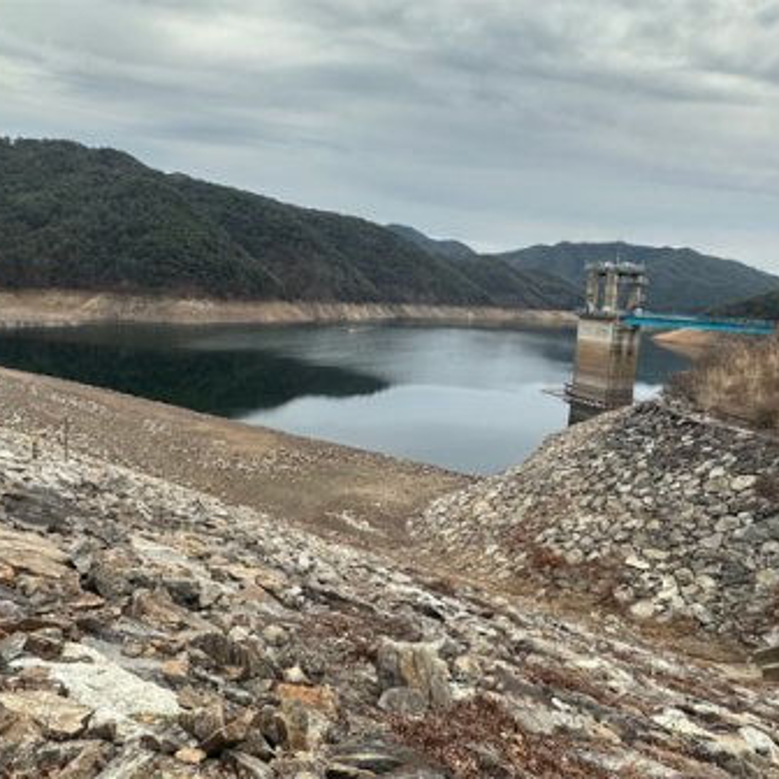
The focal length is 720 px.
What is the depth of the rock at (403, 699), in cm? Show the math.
Edge pixels: (379, 696), (428, 706)
Physical span ≈ 36.6 cm
Span in pixels = √((428 − 379)² + (706 − 696)²) = 50 px
Depth = focal length × physical span ÷ span in pixels = 720 × 36.6 ÷ 50 = 527.0 cm
